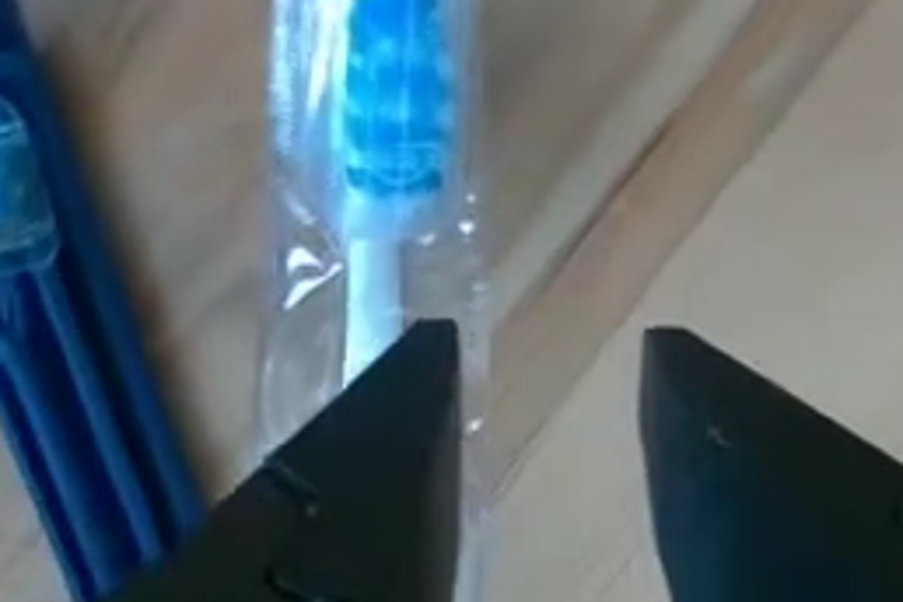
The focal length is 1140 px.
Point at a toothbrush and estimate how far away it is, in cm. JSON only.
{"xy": [397, 85], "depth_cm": 12.9}
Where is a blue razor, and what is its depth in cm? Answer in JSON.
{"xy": [75, 404], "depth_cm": 15.8}
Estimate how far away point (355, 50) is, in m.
0.130
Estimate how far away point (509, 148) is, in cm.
15.2
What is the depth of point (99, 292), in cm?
15.2
